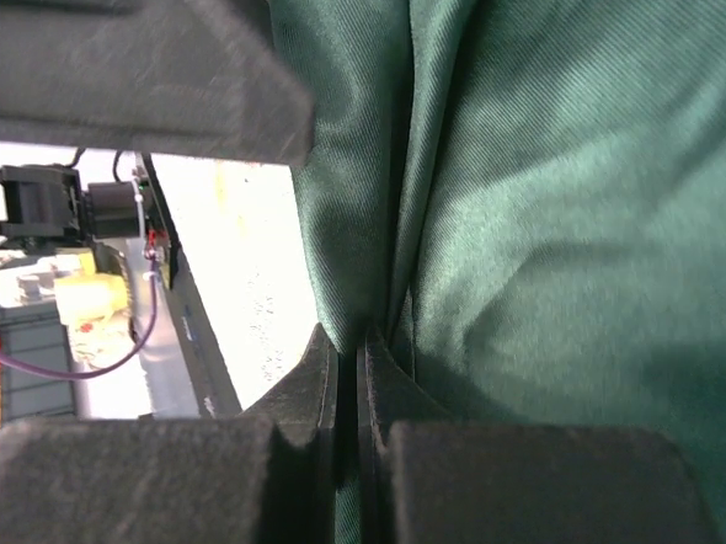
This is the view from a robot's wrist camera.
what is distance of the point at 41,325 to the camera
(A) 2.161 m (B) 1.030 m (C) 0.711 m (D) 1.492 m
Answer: (A)
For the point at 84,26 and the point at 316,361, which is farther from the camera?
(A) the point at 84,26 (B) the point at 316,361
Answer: (B)
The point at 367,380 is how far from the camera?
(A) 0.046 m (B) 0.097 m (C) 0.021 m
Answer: (B)
